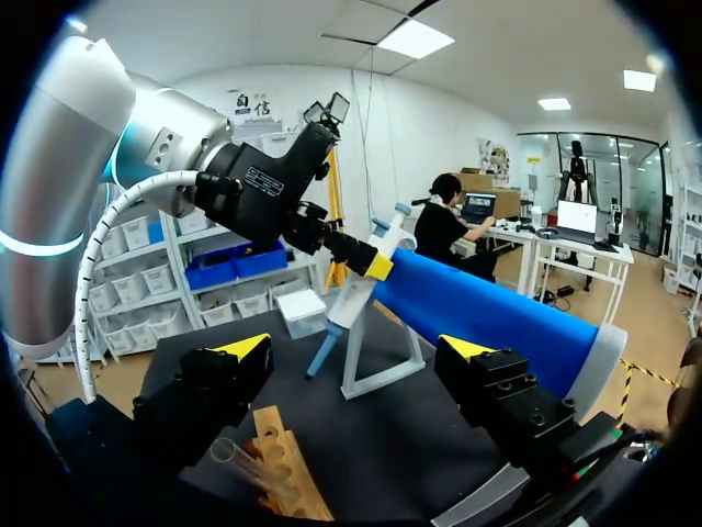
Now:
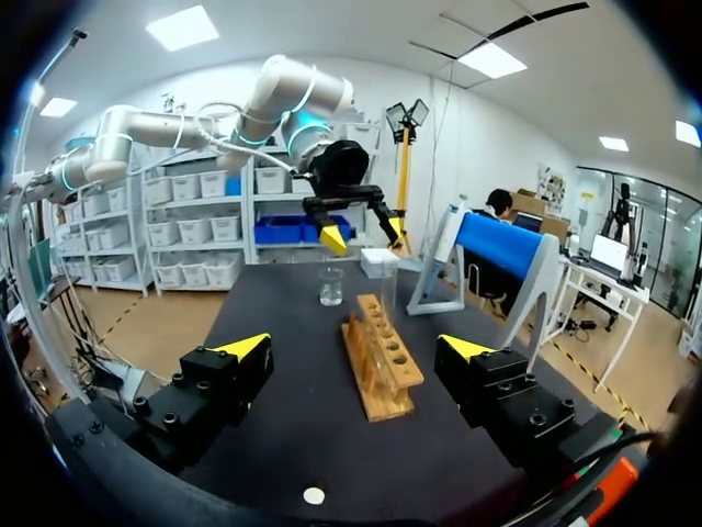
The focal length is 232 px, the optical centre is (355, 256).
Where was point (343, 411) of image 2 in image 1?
out of view
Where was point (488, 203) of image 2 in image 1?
[433, 192]
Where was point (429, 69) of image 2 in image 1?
[348, 62]
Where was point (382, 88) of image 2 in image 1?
[298, 90]
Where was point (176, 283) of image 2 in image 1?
[128, 347]
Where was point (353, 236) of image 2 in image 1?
[291, 259]
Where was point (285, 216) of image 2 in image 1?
[219, 251]
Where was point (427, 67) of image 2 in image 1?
[345, 60]
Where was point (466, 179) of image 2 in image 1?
[405, 169]
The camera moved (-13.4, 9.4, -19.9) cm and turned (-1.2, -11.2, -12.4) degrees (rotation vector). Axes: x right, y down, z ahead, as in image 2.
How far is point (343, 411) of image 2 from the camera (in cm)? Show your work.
In image 1: out of view, so can't triangulate
Depth: about 28.6 cm
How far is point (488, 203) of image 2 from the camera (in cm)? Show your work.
In image 1: (433, 192)
Lens distortion: too large to triangulate
Depth: about 161.4 cm
